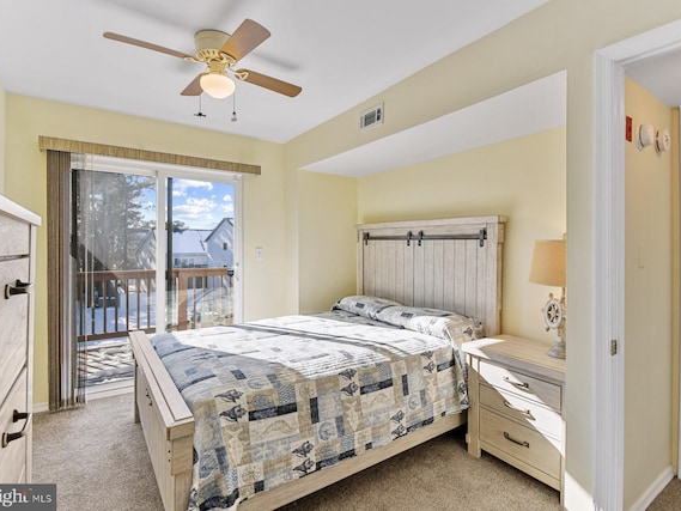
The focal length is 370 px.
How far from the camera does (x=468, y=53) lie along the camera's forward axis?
217 centimetres

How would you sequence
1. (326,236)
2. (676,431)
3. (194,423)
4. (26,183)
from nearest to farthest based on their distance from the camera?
1. (194,423)
2. (676,431)
3. (26,183)
4. (326,236)

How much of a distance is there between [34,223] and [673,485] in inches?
130

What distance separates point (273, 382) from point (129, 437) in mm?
1608

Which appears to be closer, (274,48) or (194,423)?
(194,423)

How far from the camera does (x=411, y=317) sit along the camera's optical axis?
288cm

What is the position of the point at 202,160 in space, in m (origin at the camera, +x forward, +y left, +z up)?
(3.70, 1.35, 0.93)

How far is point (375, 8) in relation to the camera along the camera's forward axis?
188 centimetres

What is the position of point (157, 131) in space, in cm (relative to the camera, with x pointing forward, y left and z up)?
(355, 172, 117)

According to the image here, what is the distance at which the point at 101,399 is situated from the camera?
339cm

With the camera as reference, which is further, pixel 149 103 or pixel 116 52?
pixel 149 103

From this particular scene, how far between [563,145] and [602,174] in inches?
38.7

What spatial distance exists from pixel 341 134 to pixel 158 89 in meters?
1.48

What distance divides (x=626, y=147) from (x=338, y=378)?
6.03 ft

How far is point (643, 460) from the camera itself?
1.85 metres

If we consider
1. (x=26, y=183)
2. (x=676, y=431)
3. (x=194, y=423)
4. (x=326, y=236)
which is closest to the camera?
(x=194, y=423)

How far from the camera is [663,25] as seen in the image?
1.37m

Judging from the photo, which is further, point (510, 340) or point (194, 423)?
point (510, 340)

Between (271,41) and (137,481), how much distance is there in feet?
8.85

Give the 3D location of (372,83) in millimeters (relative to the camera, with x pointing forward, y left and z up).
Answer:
(2720, -245, 1279)

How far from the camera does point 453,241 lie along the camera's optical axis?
307 cm

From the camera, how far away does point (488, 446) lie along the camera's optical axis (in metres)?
2.27

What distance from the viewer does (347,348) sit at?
235 centimetres
